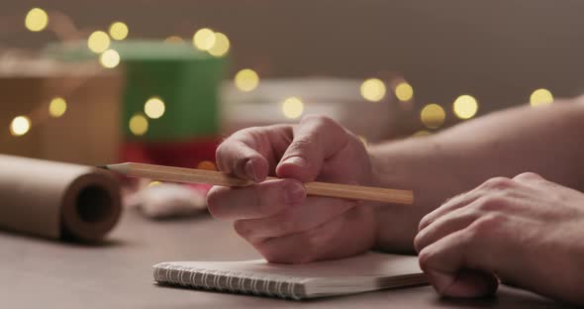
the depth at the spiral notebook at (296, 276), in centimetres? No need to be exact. 82 cm
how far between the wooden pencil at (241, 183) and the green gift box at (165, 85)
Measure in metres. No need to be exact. 0.56 m
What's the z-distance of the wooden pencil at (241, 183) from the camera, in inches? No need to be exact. 33 in
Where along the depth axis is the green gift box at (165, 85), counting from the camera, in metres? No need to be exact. 1.39 m
